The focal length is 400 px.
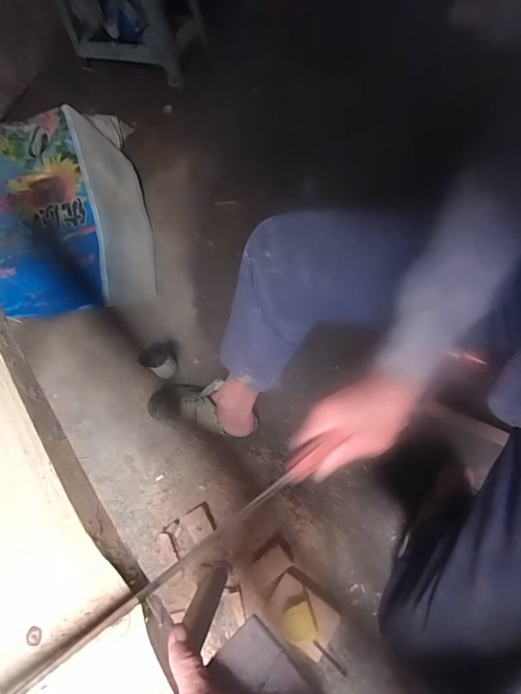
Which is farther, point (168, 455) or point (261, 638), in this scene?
point (168, 455)

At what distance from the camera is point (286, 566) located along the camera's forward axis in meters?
0.742

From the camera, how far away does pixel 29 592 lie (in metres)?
0.358

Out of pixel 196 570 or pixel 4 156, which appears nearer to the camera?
pixel 196 570

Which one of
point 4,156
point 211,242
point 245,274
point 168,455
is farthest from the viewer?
point 4,156

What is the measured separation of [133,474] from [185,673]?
0.623 m

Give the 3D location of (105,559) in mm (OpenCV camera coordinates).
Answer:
(-136, 190, 358)

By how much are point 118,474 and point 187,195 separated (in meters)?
0.761

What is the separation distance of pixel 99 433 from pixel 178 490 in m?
0.231

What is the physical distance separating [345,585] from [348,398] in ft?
1.715

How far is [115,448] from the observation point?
2.978 ft

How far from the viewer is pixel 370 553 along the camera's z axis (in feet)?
2.431

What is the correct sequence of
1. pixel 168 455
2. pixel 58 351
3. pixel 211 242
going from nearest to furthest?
pixel 168 455
pixel 58 351
pixel 211 242

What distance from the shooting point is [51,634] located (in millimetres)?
336

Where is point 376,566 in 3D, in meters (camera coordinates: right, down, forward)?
(0.221, 0.416, 0.729)

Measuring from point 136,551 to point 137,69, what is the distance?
5.632ft

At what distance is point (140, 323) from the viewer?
1045 mm

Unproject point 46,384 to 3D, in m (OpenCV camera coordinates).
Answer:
(-0.510, 0.091, 0.984)

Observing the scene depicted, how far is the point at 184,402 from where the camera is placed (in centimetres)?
84.4

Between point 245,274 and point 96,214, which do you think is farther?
point 96,214

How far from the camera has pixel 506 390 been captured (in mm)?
435

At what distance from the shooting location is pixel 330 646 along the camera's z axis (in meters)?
0.676

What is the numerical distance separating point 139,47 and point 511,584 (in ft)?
5.945
